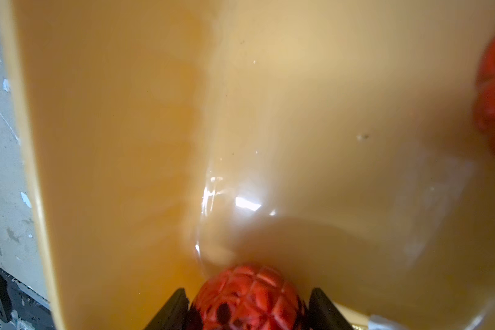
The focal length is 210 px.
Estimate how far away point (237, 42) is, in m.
0.085
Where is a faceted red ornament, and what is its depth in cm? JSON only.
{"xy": [247, 328], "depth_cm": 6.9}
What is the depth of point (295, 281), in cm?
10.6
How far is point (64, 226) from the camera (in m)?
0.063
